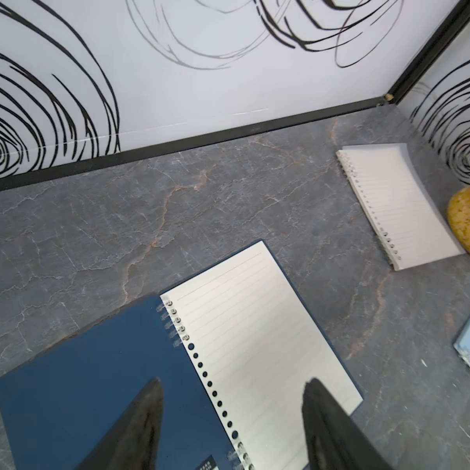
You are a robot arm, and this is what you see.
> Sweeping across the image from its right edge, which of the page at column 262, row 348 or the frosted notebook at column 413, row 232 would the gripper draw level with first?
The frosted notebook.
> If a scanner read the photo column by column starting from the right, which would it reach first: the frosted notebook or the page?
The frosted notebook.
> For a time-of-flight sensor at the lens, would the frosted notebook or the page return its echo later? Answer the page or the frosted notebook.
The frosted notebook.
> Which direction should the page be pushed, toward the camera or away from the camera, so it ends up the same distance from the lens as the frosted notebook?
Away from the camera.
